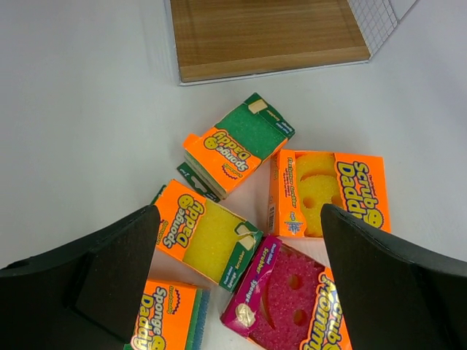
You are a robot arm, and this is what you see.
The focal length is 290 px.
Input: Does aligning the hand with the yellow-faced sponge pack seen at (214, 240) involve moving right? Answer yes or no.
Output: No.
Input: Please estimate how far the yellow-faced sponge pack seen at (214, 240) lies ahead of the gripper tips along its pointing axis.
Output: The approach depth from the fingertips to the yellow-faced sponge pack seen at (214, 240) is about 58 millimetres.
